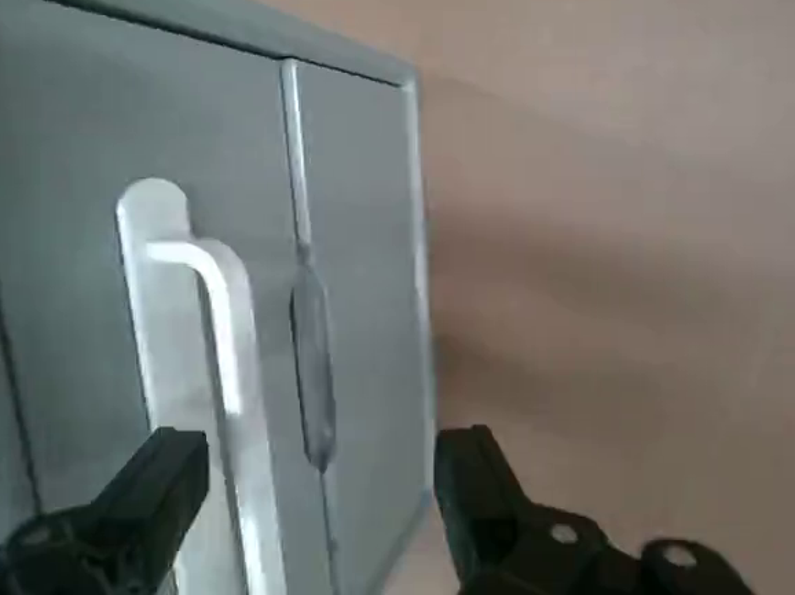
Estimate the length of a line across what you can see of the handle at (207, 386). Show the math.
True span ≈ 3.9 cm
Endpoints: (144, 397), (260, 378)
Span in pixels = √((260 − 144)² + (397 − 378)²) = 118 px
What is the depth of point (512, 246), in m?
0.383
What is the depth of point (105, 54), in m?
0.164
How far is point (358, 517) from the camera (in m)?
0.320
